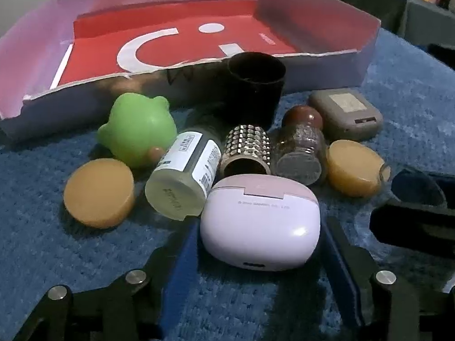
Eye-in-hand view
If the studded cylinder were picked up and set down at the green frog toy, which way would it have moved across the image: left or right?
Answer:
Left
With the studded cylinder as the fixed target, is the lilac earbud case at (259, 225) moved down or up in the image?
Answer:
Up
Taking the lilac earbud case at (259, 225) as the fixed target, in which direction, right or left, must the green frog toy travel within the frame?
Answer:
Right
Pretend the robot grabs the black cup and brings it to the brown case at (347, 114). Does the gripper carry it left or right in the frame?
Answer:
Right
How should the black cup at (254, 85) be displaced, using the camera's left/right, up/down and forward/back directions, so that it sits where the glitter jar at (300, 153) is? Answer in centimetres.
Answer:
Right: 2 cm / down: 4 cm / back: 1 cm
